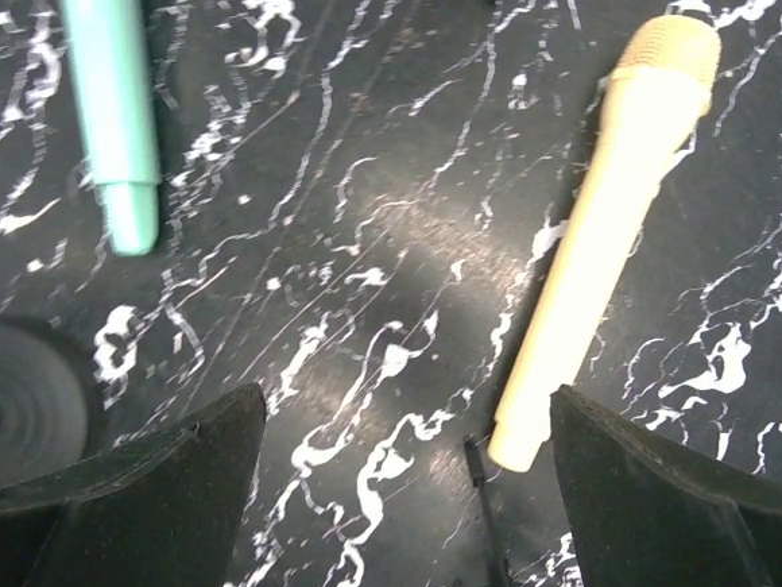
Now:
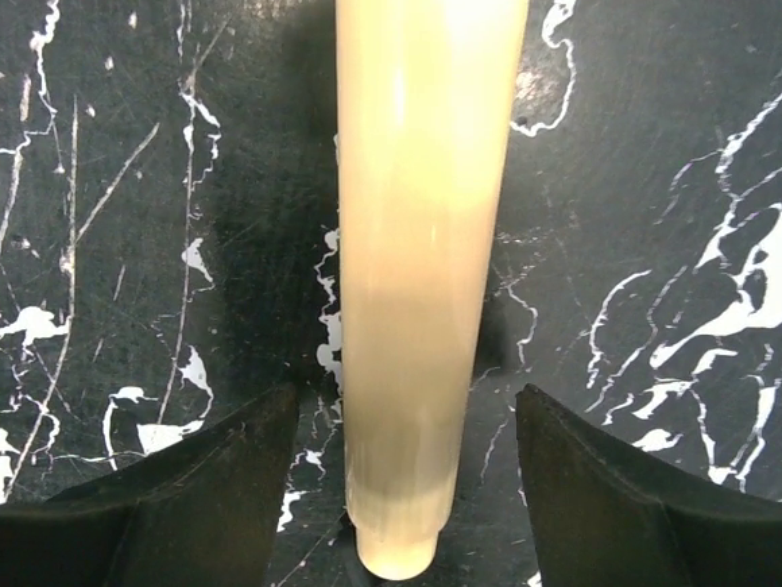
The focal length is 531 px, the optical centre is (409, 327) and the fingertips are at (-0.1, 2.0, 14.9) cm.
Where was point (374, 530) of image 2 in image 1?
[510, 424]
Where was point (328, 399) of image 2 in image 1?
[488, 359]
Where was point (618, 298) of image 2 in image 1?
[646, 349]
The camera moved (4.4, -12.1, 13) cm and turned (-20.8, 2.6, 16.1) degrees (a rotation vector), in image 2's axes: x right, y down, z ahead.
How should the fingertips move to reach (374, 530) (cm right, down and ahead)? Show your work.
Match in image 1: (510, 424)
Lens distortion: small
With the camera's turn undone = (510, 424) rotated by (20.8, -2.6, -16.1) degrees = (482, 203)
Disparity in y = 203 - 530 = -327 px
Pixels from centre = 203 - 327 = -124 px
Depth = (focal length · move down - pixels from centre · move ahead) / disparity = (531 · (-12.1) - (-124) · 13) / (-327) = (-6425.1 - (-1612)) / (-327) = -4813.1 / (-327) = 14.7 cm
Right of the camera = (x - centre x) · depth / focal length = (374 - 409) · 14.7 / 531 = -1.0 cm
Down from the camera = (y - centre y) · depth / focal length = (530 - 327) · 14.7 / 531 = 5.6 cm
From the fingertips = (right, down, depth) - fingertips = (-1.0, 5.6, 14.7) - (-0.1, 2.0, 14.9) = (-0.9, 3.6, -0.2) cm
Between the fingers? no
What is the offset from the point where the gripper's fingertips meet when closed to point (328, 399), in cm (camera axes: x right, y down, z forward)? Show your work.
Match in image 1: (488, 359)
Lens distortion: small
With the camera's turn undone = (488, 359) rotated by (20.8, -2.6, -16.1) degrees = (445, 143)
Disparity in y = 143 - 399 = -256 px
Pixels from centre = 143 - 327 = -184 px
Depth = (focal length · move down - pixels from centre · move ahead) / disparity = (531 · (-12.1) - (-184) · 13) / (-256) = (-6425.1 - (-2392)) / (-256) = -4033.1 / (-256) = 15.8 cm
Right of the camera = (x - centre x) · depth / focal length = (328 - 409) · 15.8 / 531 = -2.4 cm
Down from the camera = (y - centre y) · depth / focal length = (399 - 327) · 15.8 / 531 = 2.1 cm
From the fingertips = (right, down, depth) - fingertips = (-2.4, 2.1, 15.8) - (-0.1, 2.0, 14.9) = (-2.3, 0.1, 0.9) cm
Between the fingers? maybe
